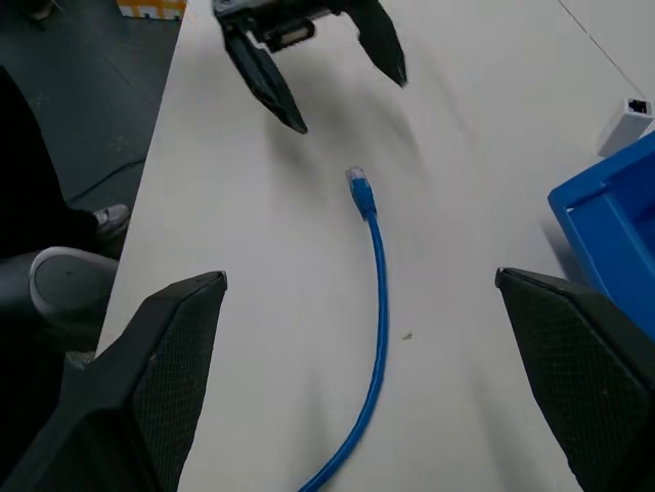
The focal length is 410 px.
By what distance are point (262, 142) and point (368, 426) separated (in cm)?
20.9

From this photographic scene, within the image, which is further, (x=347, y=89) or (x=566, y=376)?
(x=347, y=89)

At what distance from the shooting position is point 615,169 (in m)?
0.19

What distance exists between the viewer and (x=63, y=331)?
13.83 inches

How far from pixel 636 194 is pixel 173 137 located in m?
0.30

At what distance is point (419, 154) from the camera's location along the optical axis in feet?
0.96

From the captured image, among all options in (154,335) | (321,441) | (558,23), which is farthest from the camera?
(558,23)

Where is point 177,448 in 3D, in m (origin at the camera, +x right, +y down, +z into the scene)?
(-0.025, 0.035, 0.070)

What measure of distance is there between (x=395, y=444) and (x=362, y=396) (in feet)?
0.09

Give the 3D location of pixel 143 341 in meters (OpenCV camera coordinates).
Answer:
(-0.029, 0.016, 0.066)

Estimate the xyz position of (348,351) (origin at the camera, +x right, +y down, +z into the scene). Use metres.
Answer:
(0.014, 0.055, 0.212)

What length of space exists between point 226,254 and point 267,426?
104mm

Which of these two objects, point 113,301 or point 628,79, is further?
point 628,79

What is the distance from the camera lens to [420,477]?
0.18 m

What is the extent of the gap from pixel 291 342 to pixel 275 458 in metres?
0.06

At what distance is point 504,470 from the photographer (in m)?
0.18

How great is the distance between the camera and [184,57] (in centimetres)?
37.6

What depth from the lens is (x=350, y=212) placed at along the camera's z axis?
0.26 m

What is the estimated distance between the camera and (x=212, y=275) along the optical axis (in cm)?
10.0

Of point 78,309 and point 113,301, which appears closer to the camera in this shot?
point 113,301

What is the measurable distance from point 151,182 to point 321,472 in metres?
0.22

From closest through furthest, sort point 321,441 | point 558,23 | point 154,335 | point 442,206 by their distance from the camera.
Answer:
point 154,335
point 321,441
point 442,206
point 558,23

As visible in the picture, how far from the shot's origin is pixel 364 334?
216 mm
